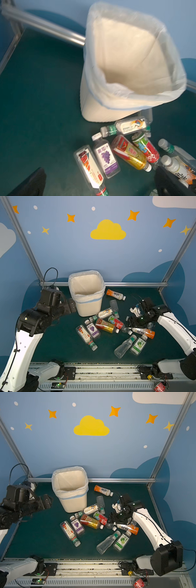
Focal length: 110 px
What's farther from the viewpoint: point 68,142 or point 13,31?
Point 13,31
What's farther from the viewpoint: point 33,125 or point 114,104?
Point 33,125
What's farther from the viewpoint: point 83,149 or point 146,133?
Point 146,133
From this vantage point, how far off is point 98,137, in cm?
42.2 cm
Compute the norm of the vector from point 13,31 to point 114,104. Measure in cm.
59.0 cm
